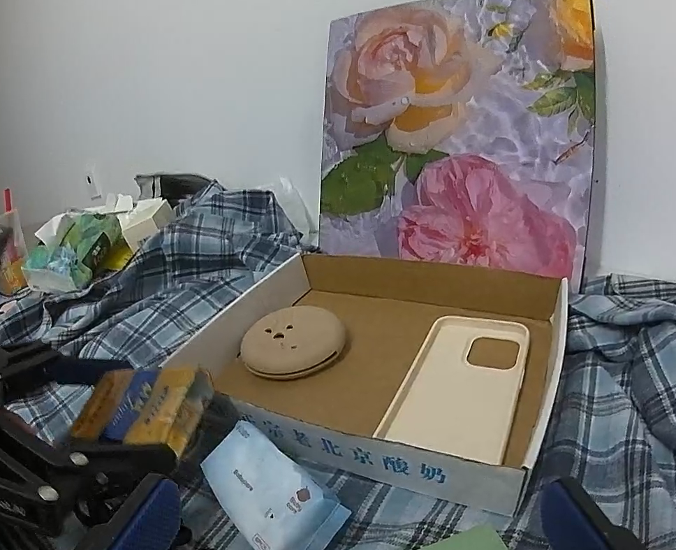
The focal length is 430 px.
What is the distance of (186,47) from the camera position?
0.637 m

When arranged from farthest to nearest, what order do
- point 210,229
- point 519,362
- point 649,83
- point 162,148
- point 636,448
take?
1. point 162,148
2. point 210,229
3. point 649,83
4. point 519,362
5. point 636,448

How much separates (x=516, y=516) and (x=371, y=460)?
3.05 inches

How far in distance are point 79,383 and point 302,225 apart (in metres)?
0.428

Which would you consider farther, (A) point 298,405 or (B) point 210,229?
(B) point 210,229

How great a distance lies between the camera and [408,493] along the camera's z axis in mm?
195

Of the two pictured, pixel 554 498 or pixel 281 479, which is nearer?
pixel 554 498

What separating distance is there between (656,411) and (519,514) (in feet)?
0.371

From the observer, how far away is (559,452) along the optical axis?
194 millimetres

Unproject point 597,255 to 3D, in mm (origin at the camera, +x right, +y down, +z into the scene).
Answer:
(284, -33, 414)

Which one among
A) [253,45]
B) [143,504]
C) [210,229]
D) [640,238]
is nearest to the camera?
[143,504]

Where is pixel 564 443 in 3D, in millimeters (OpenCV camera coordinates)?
(125, 88, 198)

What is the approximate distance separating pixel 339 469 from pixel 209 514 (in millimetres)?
78

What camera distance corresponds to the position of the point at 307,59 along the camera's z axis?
527mm

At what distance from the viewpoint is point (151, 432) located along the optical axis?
0.607ft

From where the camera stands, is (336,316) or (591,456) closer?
(591,456)

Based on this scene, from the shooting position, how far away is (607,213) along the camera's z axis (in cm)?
39.0

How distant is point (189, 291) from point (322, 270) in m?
0.147

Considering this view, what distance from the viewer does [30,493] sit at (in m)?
0.109

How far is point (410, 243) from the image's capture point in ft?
1.411

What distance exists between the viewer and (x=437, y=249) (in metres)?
0.410

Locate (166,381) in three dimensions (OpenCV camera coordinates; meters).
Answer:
(-0.093, 0.054, 0.212)

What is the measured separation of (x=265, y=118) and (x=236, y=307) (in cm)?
37.7
